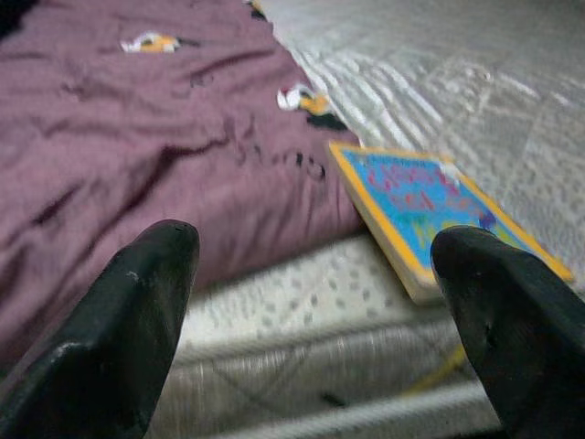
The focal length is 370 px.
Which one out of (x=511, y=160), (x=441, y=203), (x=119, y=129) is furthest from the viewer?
(x=511, y=160)

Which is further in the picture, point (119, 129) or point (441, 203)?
point (119, 129)

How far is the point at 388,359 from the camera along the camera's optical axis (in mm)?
259

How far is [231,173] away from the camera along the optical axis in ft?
0.96

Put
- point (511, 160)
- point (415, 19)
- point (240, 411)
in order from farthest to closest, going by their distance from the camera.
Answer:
point (415, 19) > point (511, 160) > point (240, 411)

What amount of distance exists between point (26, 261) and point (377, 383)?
0.770 feet

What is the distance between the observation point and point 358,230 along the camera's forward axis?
0.33m

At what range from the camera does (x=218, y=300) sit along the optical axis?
0.26 m

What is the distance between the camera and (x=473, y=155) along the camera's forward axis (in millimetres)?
450

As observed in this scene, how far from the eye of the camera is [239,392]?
0.24 m

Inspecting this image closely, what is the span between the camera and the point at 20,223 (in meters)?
0.23

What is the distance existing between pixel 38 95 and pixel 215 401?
443mm

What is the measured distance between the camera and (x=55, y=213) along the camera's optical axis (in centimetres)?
23.5

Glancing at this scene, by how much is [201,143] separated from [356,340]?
21.6 cm

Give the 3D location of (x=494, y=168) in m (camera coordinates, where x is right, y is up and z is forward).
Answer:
(0.229, 0.059, 0.431)

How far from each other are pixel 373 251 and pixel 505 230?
12.7 centimetres

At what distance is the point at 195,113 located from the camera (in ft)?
1.41

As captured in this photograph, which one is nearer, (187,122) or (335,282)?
(335,282)

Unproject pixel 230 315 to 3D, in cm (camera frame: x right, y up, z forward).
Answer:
(-4.4, -6.4, 25.2)

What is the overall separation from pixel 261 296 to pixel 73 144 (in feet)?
0.86

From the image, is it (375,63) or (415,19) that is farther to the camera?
(415,19)

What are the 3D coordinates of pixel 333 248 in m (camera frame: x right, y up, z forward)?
(0.031, -0.024, 0.309)

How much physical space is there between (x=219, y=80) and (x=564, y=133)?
479 mm
